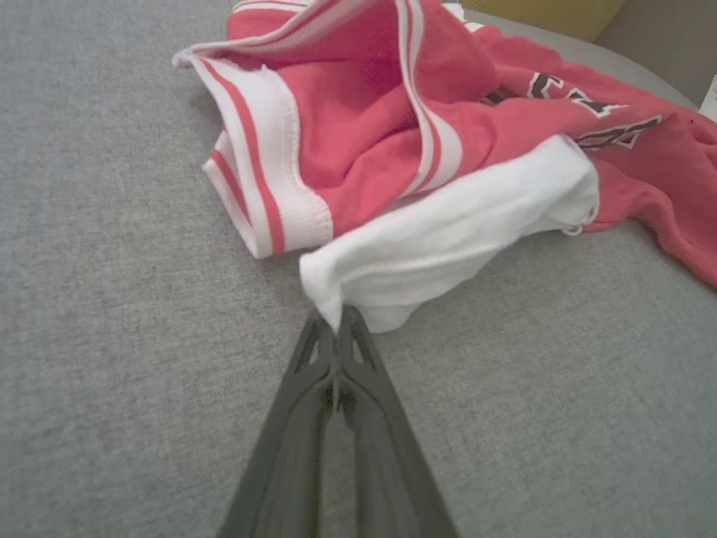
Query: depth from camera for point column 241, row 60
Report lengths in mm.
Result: 132 mm
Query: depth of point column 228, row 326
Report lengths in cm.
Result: 10.1 cm
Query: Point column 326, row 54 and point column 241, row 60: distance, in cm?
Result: 3.1 cm
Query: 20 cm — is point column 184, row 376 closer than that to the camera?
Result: yes
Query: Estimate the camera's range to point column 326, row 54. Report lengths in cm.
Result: 13.6 cm
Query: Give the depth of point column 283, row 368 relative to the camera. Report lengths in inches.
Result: 4.0 in
